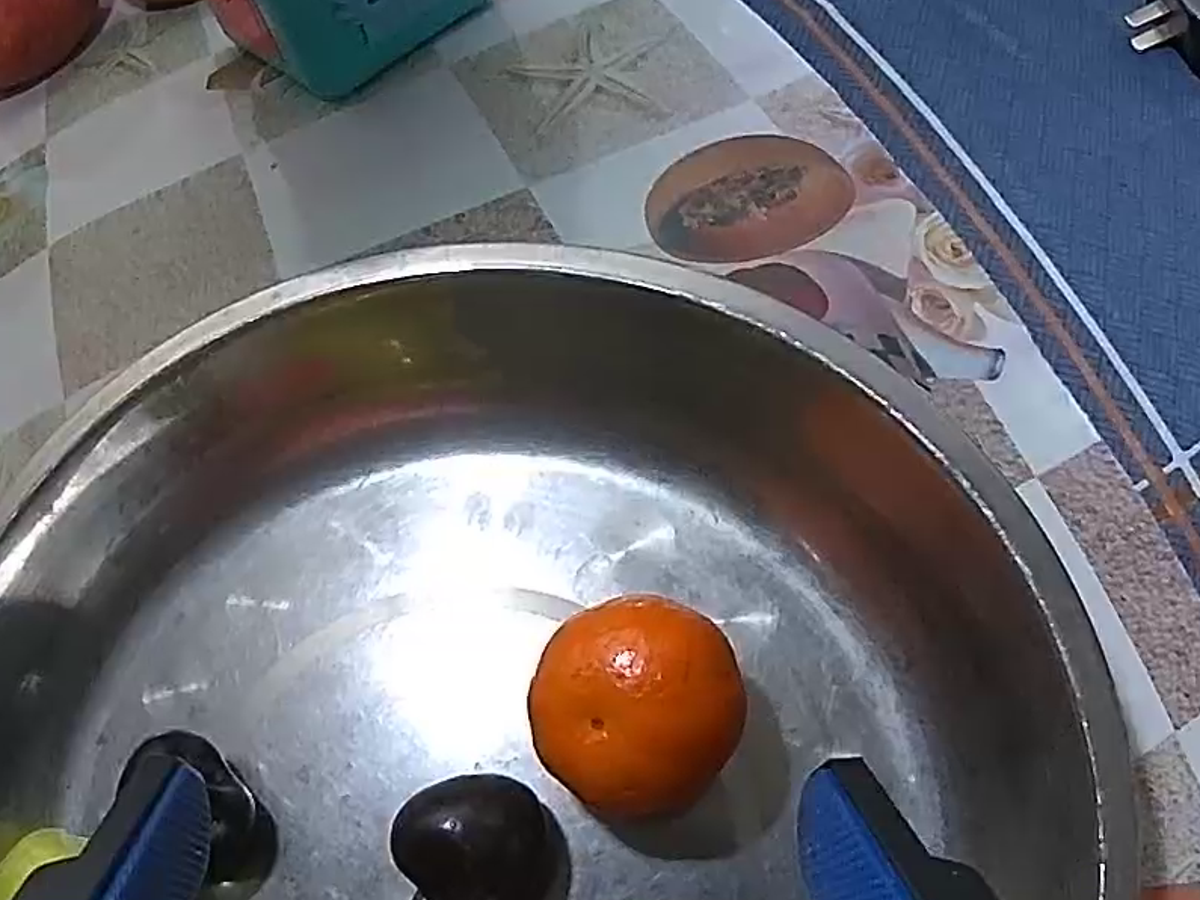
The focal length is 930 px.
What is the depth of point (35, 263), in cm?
24.9
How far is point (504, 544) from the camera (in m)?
0.187
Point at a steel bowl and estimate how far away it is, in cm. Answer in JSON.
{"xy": [313, 541], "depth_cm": 19.5}
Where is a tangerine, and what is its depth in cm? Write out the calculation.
Location: (639, 690)
Edges: (636, 595), (636, 817)
Apparent size = 817 − 595 = 222 px
Actual size ≈ 3.6 cm
Distance = focal length × actual size / apparent size = 930 × 3.6 / 222 = 15.1 cm
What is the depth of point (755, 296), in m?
0.161
